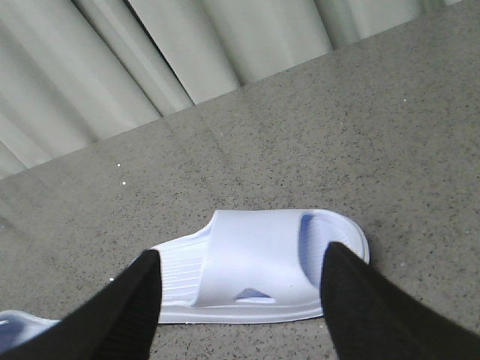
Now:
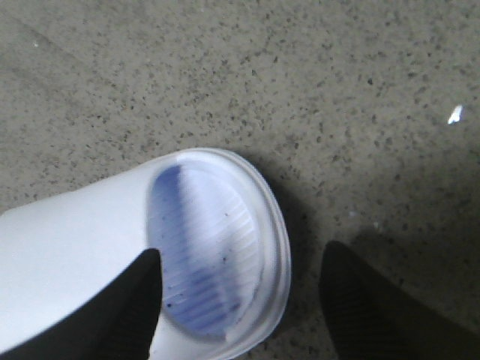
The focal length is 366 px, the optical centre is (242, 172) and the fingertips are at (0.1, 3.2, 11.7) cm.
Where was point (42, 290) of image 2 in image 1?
[242, 242]
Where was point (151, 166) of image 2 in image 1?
[300, 210]
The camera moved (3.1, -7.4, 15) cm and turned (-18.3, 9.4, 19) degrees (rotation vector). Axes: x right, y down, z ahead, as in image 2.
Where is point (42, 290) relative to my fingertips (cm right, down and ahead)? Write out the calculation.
Same point in image 1: (242, 242)
Lens distortion: small
With the camera's turn undone = (242, 242) rotated by (18.3, -9.4, -19) degrees = (186, 132)
Shift in y = 132 - 290 = -158 px
Pixels from centre = 132 - 172 = -40 px
Depth = (focal length * move down - pixels from centre * move ahead) / shift = (366 * (-7.4) - (-40) * 15) / (-158) = (-2708.4 - (-600)) / (-158) = -2108.4 / (-158) = 13.3 cm
Right of the camera = (x - centre x) * depth / focal length = (42 - 242) * 13.3 / 366 = -7.3 cm
Down from the camera = (y - centre y) * depth / focal length = (290 - 172) * 13.3 / 366 = 4.3 cm
From the fingertips = (right, down, depth) - fingertips = (-7.3, 4.3, 13.3) - (0.1, 3.2, 11.7) = (-7.4, 1.1, 1.6) cm
Between the fingers? no
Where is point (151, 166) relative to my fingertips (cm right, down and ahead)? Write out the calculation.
Same point in image 1: (300, 210)
Lens distortion: small
With the camera's turn undone = (300, 210) rotated by (18.3, -9.4, -19) degrees = (230, 82)
Shift in y = 82 - 166 = -84 px
Pixels from centre = 82 - 172 = -90 px
Depth = (focal length * move down - pixels from centre * move ahead) / shift = (366 * (-7.4) - (-90) * 15) / (-84) = (-2708.4 - (-1350)) / (-84) = -1358.4 / (-84) = 16.2 cm
Right of the camera = (x - centre x) * depth / focal length = (151 - 242) * 16.2 / 366 = -4.0 cm
Down from the camera = (y - centre y) * depth / focal length = (166 - 172) * 16.2 / 366 = -0.3 cm
From the fingertips = (right, down, depth) - fingertips = (-4.0, -0.3, 16.2) - (0.1, 3.2, 11.7) = (-4.1, -3.5, 4.5) cm
Between the fingers? no
